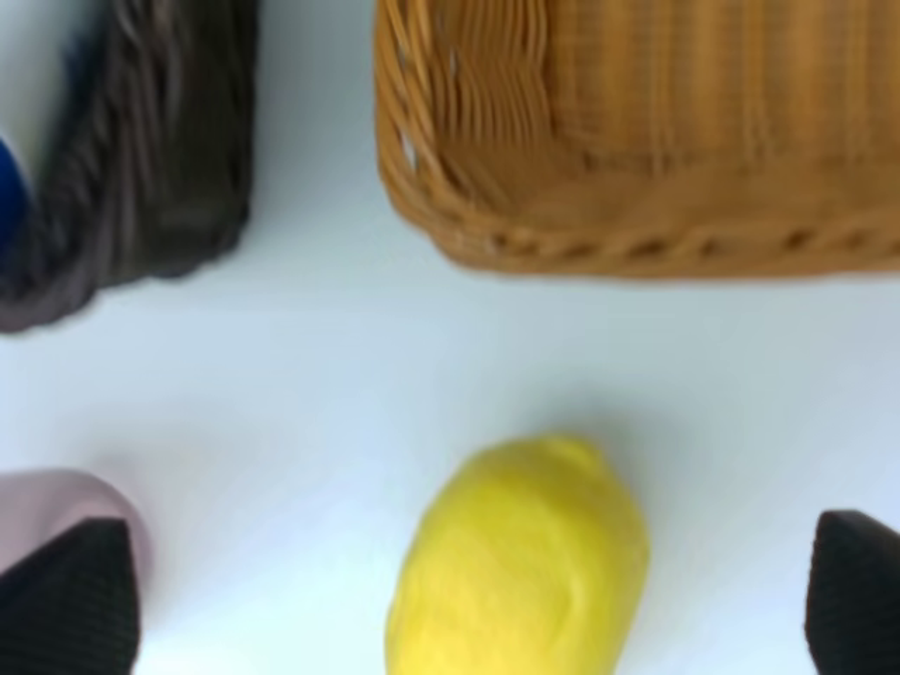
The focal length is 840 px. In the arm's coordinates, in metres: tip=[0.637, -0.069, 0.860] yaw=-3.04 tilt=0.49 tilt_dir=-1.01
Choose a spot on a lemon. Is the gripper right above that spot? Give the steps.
Lemon: pixel (521, 563)
Spot straight below the gripper: (544, 489)
Gap right in the image ~ -0.005 m
Gap up in the image ~ -0.016 m
Image right, in the arm's axes = (cos(yaw), sin(yaw)) = (cos(-3.04), sin(-3.04)) = (-0.995, -0.101)
Image up, in the arm's axes = (-sin(yaw), cos(yaw)) = (0.101, -0.995)
Move = gap right * image right + gap up * image up = -0.005 * (-0.995, -0.101) + (-0.016) * (0.101, -0.995) = (0.003, 0.016) m
Goal = tip + move = (0.637, -0.069) + (0.003, 0.016) = (0.640, -0.053) m
Length of the move = sqrt(0.003**2 + 0.016**2) = 0.016 m
Lined up (within 0.02 m)? 0.016 < 0.02, so yes
